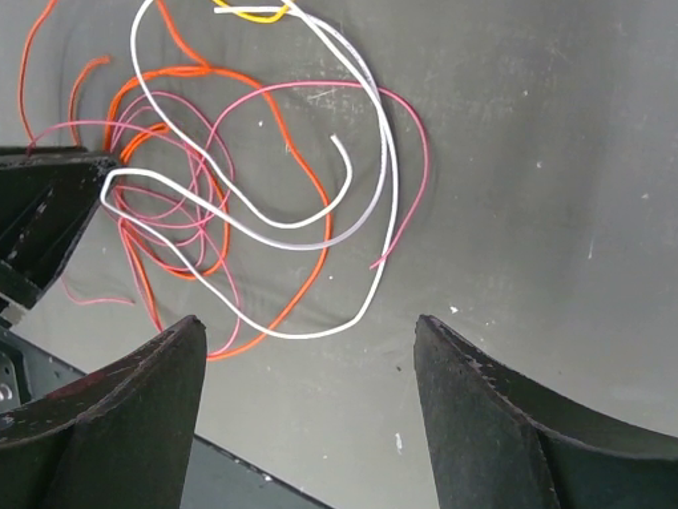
Judging by eye, pixel (118, 451) is 0.08 meters from the camera.
Behind pixel (644, 335), at a greater camera distance, sits pixel (314, 480), by 0.10 meters.
The estimated depth of pixel (285, 12) from the camera is 0.20 meters.
From the lens, pixel (508, 355) is about 0.20 meters away.
Relative to the camera, pixel (79, 231) sits at a depth of 0.25 meters.
